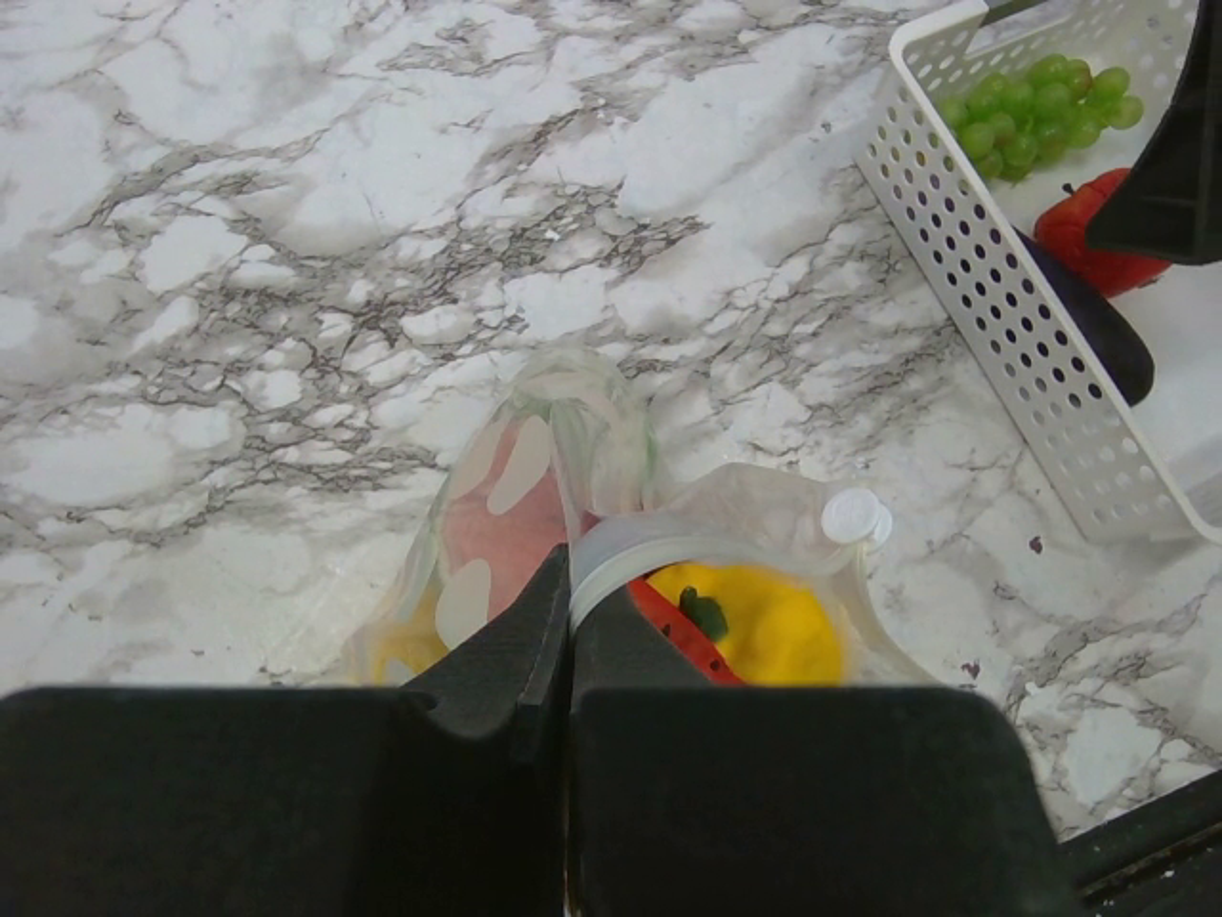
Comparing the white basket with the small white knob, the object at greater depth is the white basket.
